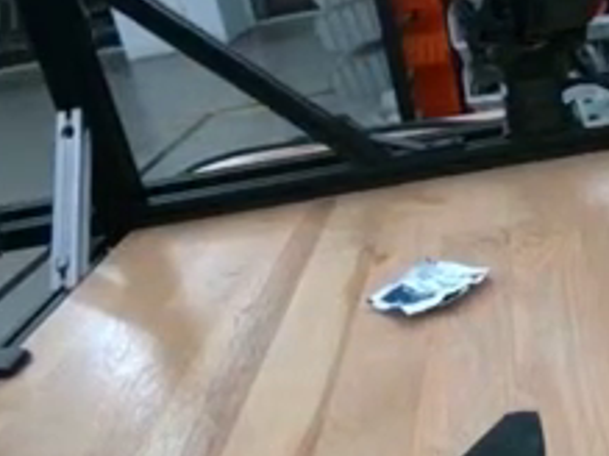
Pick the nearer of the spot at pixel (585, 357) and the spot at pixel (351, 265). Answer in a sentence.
The spot at pixel (585, 357) is in front.
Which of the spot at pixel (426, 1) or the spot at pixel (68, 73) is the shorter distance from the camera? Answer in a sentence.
The spot at pixel (68, 73) is the nearer one.
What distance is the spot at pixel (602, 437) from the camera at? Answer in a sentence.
The spot at pixel (602, 437) sits about 36.1 cm away.
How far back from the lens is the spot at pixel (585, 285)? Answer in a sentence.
The depth is 49.3 cm.
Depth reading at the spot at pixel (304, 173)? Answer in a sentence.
It's 78.2 cm away.
